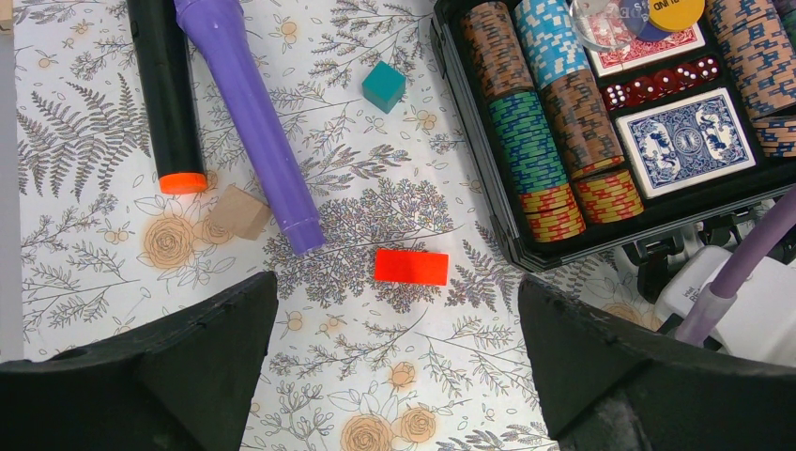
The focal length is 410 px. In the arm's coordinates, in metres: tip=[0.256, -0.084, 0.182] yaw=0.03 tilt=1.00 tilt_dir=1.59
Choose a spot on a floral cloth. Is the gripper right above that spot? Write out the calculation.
Floral cloth: at (396, 366)
Going straight down, the gripper lands at: (393, 282)
Error right in the image ≈ 0.002 m
Error up in the image ≈ -0.065 m
Image right, in the arm's axes = (cos(yaw), sin(yaw)) = (cos(0.03), sin(0.03)) = (1.000, 0.030)
Image up, in the arm's axes = (-sin(yaw), cos(yaw)) = (-0.030, 1.000)
Move = error right × image right + error up × image up = 0.002 × (1.000, 0.030) + (-0.065) × (-0.030, 1.000) = (0.004, -0.065) m
Target = tip + move = (0.256, -0.084) + (0.004, -0.065) = (0.260, -0.149) m
Distance to move = √(0.004² + (-0.065)²) = 0.065 m
Lined up (within 0.02 m)? 0.065 ≥ 0.02, so no
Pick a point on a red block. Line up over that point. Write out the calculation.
Red block: at (405, 267)
Going straight down, the gripper lands at: (393, 282)
Error right in the image ≈ 0.008 m
Error up in the image ≈ 0.012 m
Image right, in the arm's axes = (cos(yaw), sin(yaw)) = (cos(0.03), sin(0.03)) = (1.000, 0.030)
Image up, in the arm's axes = (-sin(yaw), cos(yaw)) = (-0.030, 1.000)
Move = error right × image right + error up × image up = 0.008 × (1.000, 0.030) + 0.012 × (-0.030, 1.000) = (0.008, 0.012) m
Target = tip + move = (0.256, -0.084) + (0.008, 0.012) = (0.264, -0.072) m
Distance to move = √(0.008² + 0.012²) = 0.014 m
Lined up to begin with (within 0.02 m)? 0.014 < 0.02, so yes
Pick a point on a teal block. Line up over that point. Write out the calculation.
Teal block: at (385, 82)
Going straight down, the gripper lands at: (393, 282)
Error right in the image ≈ -0.006 m
Error up in the image ≈ 0.153 m
Image right, in the arm's axes = (cos(yaw), sin(yaw)) = (cos(0.03), sin(0.03)) = (1.000, 0.030)
Image up, in the arm's axes = (-sin(yaw), cos(yaw)) = (-0.030, 1.000)
Move = error right × image right + error up × image up = -0.006 × (1.000, 0.030) + 0.153 × (-0.030, 1.000) = (-0.011, 0.153) m
Target = tip + move = (0.256, -0.084) + (-0.011, 0.153) = (0.245, 0.069) m
Distance to move = √((-0.011)² + 0.153²) = 0.153 m
Lined up to begin with (within 0.02 m)? 0.153 ≥ 0.02, so no
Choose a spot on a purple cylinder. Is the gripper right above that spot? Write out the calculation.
Purple cylinder: at (208, 18)
Going straight down, the gripper lands at: (393, 282)
Error right in the image ≈ -0.137 m
Error up in the image ≈ 0.193 m
Image right, in the arm's axes = (cos(yaw), sin(yaw)) = (cos(0.03), sin(0.03)) = (1.000, 0.030)
Image up, in the arm's axes = (-sin(yaw), cos(yaw)) = (-0.030, 1.000)
Move = error right × image right + error up × image up = -0.137 × (1.000, 0.030) + 0.193 × (-0.030, 1.000) = (-0.143, 0.189) m
Target = tip + move = (0.256, -0.084) + (-0.143, 0.189) = (0.113, 0.105) m
Distance to move = √((-0.143)² + 0.189²) = 0.237 m
Lined up (within 0.02 m)? 0.237 ≥ 0.02, so no
